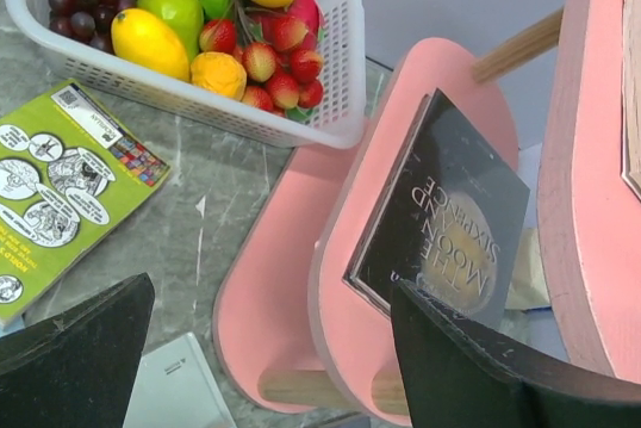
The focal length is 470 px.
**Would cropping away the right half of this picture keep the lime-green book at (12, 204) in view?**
Yes.

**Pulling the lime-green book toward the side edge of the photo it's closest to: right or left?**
Left.

